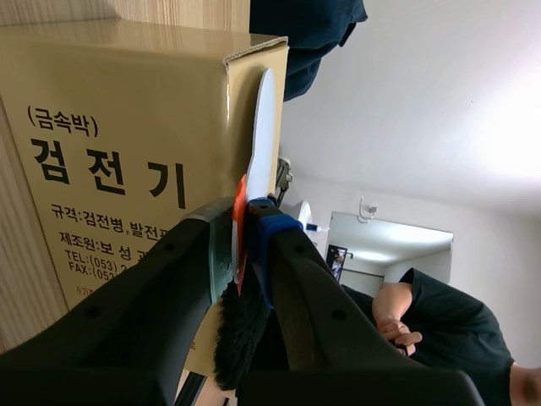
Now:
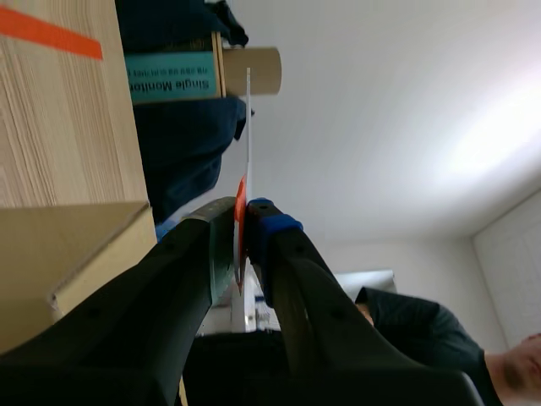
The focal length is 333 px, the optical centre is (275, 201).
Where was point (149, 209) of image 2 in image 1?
[284, 47]
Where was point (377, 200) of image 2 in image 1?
[461, 157]
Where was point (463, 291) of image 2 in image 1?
[523, 276]
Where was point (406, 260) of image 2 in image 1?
[470, 228]
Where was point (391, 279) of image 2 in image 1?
[449, 243]
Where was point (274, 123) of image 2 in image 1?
[375, 46]
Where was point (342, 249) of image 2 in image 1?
[405, 201]
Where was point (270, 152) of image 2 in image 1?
[361, 79]
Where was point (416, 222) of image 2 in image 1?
[496, 191]
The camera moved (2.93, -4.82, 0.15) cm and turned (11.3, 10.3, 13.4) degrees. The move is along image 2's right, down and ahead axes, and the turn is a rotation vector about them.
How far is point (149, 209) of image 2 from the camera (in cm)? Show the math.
Match in image 1: (284, 47)
Lens distortion: small
With the camera's turn undone = (284, 47) rotated by (-11.3, -10.3, -13.4) degrees = (198, 127)
Shift in y = 127 - 209 = -82 px
Pixels from centre = 127 - 201 = -74 px
Depth = (focal length × move down - pixels from centre × move ahead) / shift = (333 × (-4.82) - (-74) × 0.15) / (-82) = (-1605.06 - (-11.1)) / (-82) = -1593.96 / (-82) = 19.4 cm
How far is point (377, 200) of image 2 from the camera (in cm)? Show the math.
Match in image 1: (461, 157)
Lens distortion: small
With the camera's turn undone = (461, 157) rotated by (-11.3, -10.3, -13.4) degrees = (381, 192)
Shift in y = 192 - 200 = -8 px, too small to triangulate
Estimated depth ≈ 188.5 cm
